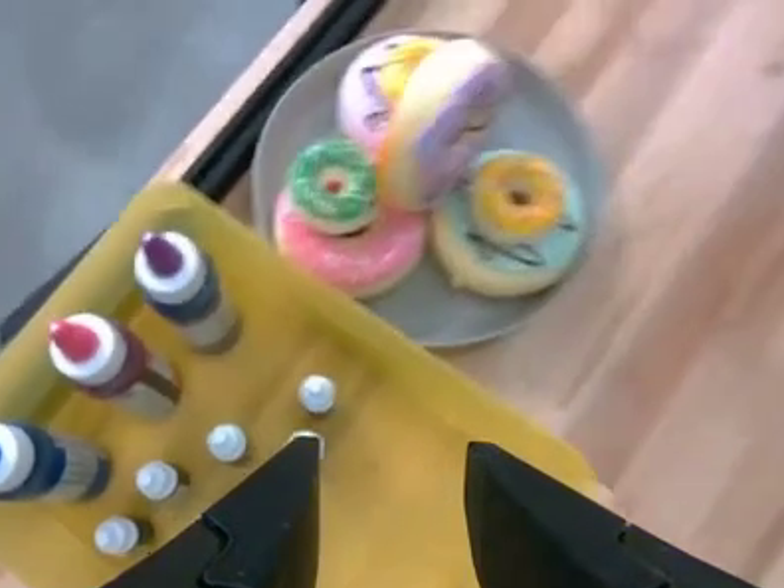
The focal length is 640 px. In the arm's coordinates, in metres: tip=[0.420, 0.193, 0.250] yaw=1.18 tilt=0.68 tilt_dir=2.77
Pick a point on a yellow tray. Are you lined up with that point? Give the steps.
Yellow tray: at (361, 493)
Going straight down, the gripper lands at: (376, 546)
Error right in the image: about -0.008 m
Error up in the image: about 0.027 m
Image right, in the arm's axes = (cos(yaw), sin(yaw)) = (cos(1.18), sin(1.18)) = (0.381, 0.925)
Image up, in the arm's axes = (-sin(yaw), cos(yaw)) = (-0.925, 0.381)
Move = error right * image right + error up * image up = -0.008 * (0.381, 0.925) + 0.027 * (-0.925, 0.381) = (-0.028, 0.003) m
Target = tip + move = (0.420, 0.193) + (-0.028, 0.003) = (0.392, 0.196) m
Length of the move = sqrt((-0.028)^2 + 0.003^2) = 0.028 m
Lined up (within 0.02 m)? 0.028 >= 0.02, so no
